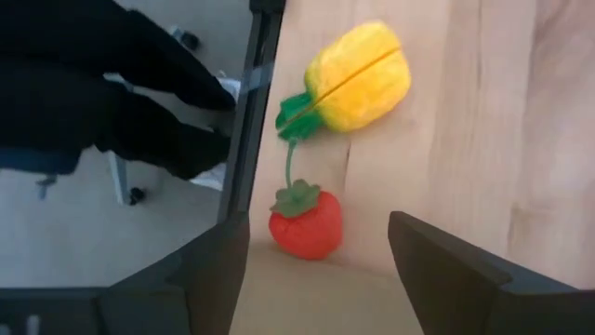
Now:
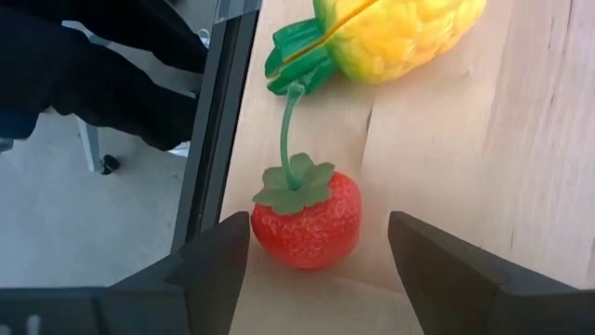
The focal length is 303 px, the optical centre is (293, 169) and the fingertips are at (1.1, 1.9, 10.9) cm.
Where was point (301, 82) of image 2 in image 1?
[299, 133]
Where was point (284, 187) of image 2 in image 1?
[289, 201]
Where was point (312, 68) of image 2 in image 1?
[306, 124]
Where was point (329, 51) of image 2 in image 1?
[316, 114]
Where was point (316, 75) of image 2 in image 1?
[308, 129]
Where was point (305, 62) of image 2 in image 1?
[301, 121]
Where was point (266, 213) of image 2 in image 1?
[278, 218]
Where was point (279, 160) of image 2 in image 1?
[285, 184]
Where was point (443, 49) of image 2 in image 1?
[388, 110]
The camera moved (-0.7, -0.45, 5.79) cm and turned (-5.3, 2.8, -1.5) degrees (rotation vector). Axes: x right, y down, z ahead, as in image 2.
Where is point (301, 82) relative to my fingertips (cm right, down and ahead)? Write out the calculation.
Same point in image 1: (299, 133)
Lens distortion: small
Without the rotation = (299, 133) rotated by (5.3, -2.8, 1.5) degrees = (285, 104)
Parallax in y = 104 - 82 = 22 px
Pixels from centre = 104 - 169 = -65 px
Depth = (focal length * move down - pixels from centre * move ahead) / parallax = (303 * (-0.45) - (-65) * 5.79) / 22 = (-136.35 - (-376.35)) / 22 = 240 / 22 = 10.9 cm
Right of the camera = (x - centre x) * depth / focal length = (301 - 293) * 10.9 / 303 = 0.3 cm
Down from the camera = (y - centre y) * depth / focal length = (82 - 169) * 10.9 / 303 = -3.1 cm
From the fingertips = (right, down, depth) - fingertips = (0.3, -3.1, 10.9) - (1.1, 1.9, 10.9) = (-0.8, -5.0, 0.0) cm
Between the fingers? no
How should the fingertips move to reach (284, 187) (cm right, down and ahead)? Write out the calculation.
Same point in image 1: (289, 201)
Lens distortion: small, but the parallax is too slight for a reliable depth
Estimated depth: about 10.2 cm
Right of the camera = (x - centre x) * depth / focal length = (284 - 293) * 10.2 / 303 = -0.3 cm
Down from the camera = (y - centre y) * depth / focal length = (187 - 169) * 10.2 / 303 = 0.6 cm
From the fingertips = (right, down, depth) - fingertips = (-0.3, 0.6, 10.2) - (1.1, 1.9, 10.9) = (-1.4, -1.3, -0.7) cm
Between the fingers? maybe
